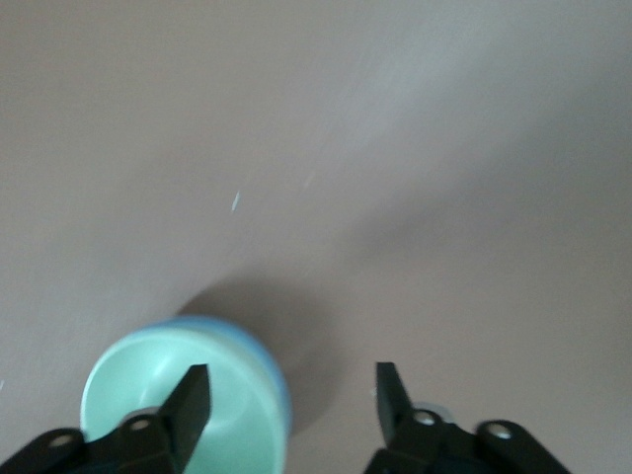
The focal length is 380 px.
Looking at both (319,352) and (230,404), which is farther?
(319,352)

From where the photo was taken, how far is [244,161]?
0.923ft

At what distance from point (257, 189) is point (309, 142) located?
0.169ft

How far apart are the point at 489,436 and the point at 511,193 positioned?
0.740ft

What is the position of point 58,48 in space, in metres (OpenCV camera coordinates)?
(-0.188, -0.138, 0.274)

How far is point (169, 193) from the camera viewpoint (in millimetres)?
282

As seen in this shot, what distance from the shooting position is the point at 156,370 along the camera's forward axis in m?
0.251

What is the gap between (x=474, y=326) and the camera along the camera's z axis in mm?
290

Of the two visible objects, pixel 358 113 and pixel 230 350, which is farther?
pixel 358 113

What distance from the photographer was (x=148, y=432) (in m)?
0.106

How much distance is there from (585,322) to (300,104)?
271 millimetres

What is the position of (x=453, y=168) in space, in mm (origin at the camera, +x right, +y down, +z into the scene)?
(100, -52, 282)

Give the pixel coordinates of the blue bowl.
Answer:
(280, 384)

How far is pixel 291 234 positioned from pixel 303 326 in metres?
0.070

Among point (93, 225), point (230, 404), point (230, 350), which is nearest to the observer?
point (230, 350)

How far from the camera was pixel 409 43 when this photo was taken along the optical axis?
27.5 cm

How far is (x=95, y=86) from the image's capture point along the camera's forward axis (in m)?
0.277

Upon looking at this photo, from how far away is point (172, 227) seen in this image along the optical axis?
28.4 centimetres
